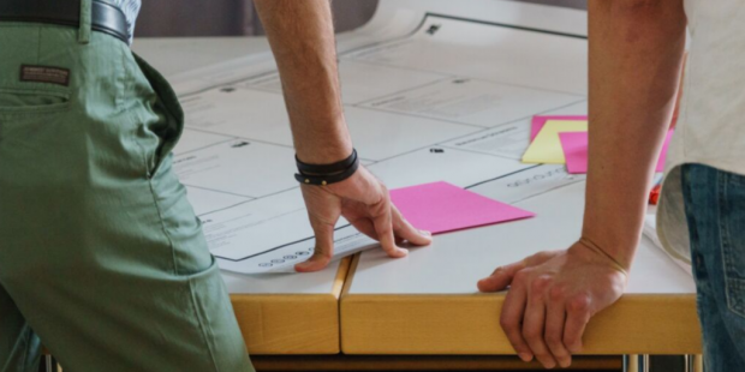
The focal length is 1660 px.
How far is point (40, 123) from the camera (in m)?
1.493
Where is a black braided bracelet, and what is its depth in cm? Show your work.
Location: (327, 172)
Opposite edges: (294, 178), (358, 166)
Size in pixels = √((358 - 294)² + (178 - 166)²) = 65 px
True size ≈ 6.8 cm
Depth = focal length × true size / size in pixels = 1660 × 6.8 / 65 = 173.7 cm
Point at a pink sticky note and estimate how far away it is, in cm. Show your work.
Location: (451, 208)
Opposite edges: (393, 202), (532, 216)
Size in pixels = √((532 - 393)² + (216 - 202)²) = 140 px
True size ≈ 16.3 cm
Depth = focal length × true size / size in pixels = 1660 × 16.3 / 140 = 193.3 cm
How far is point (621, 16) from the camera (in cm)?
159.0
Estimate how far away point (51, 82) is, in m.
1.493
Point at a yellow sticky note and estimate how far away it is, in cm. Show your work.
Location: (552, 142)
Opposite edges: (524, 162), (577, 120)
Size in pixels = √((577 - 524)² + (162 - 120)²) = 68 px
True size ≈ 8.8 cm
Depth = focal length × true size / size in pixels = 1660 × 8.8 / 68 = 214.8 cm
